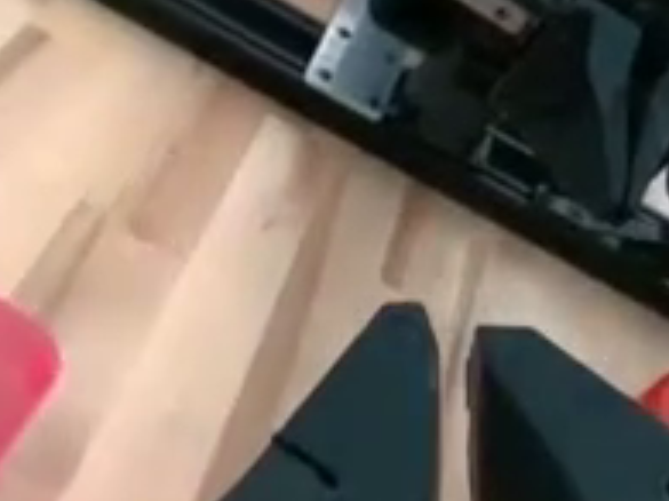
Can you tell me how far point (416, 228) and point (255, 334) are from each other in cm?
14.1

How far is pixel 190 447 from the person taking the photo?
1.445ft

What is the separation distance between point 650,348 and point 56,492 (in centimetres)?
35.8

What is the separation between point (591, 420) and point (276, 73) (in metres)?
0.544

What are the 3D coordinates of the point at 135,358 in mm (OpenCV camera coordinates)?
(-80, 43, 457)

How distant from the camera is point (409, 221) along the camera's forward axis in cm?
60.1

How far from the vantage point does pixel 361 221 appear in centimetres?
58.3

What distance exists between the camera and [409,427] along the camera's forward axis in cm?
8.0

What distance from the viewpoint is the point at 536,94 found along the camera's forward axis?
405 mm

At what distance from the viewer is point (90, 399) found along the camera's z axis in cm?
43.4

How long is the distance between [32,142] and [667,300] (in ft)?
1.195

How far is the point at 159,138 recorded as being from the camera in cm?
55.5

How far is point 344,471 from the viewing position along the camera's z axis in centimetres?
7.3

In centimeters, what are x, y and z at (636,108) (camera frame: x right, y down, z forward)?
(10.8, -5.1, 39.3)

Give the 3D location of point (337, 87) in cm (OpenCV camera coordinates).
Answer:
(0.2, -9.1, 60.9)

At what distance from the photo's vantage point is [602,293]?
637 mm
